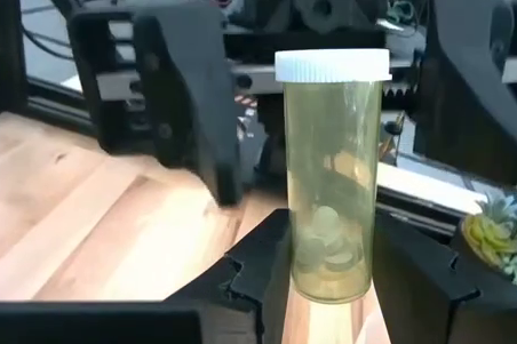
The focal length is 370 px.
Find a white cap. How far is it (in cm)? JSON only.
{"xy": [319, 65], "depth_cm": 7.8}
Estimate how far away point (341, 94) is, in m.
0.080
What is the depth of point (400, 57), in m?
0.144
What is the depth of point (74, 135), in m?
0.474
